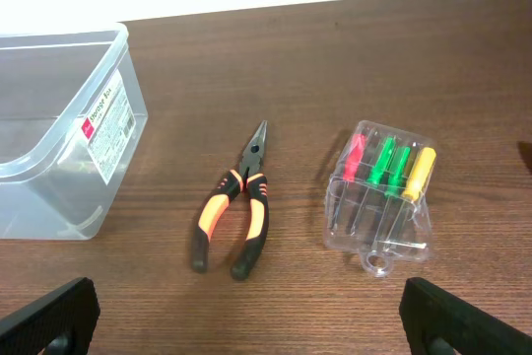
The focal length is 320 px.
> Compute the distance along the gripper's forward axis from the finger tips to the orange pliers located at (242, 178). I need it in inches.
The orange pliers located at (242, 178) is 7.1 inches ahead.
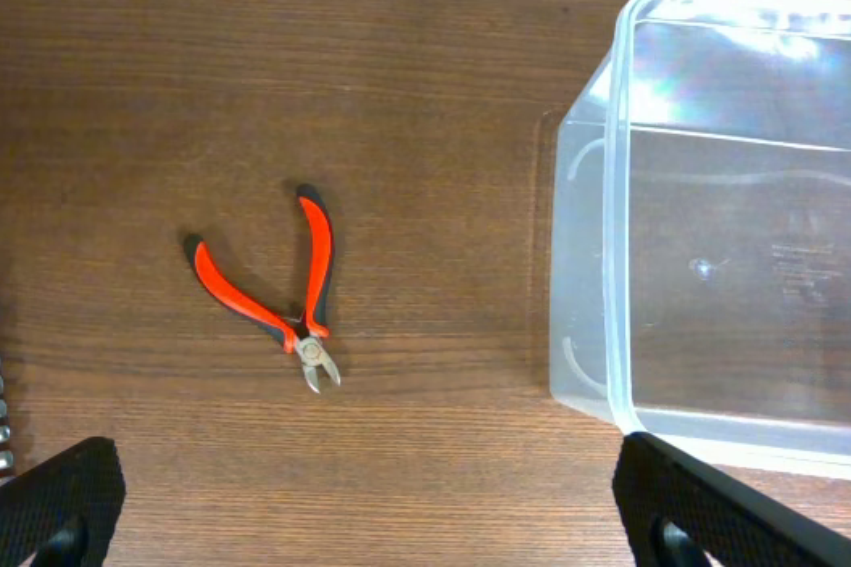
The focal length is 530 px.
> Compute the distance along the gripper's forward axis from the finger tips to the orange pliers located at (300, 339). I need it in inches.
The orange pliers located at (300, 339) is 6.3 inches ahead.
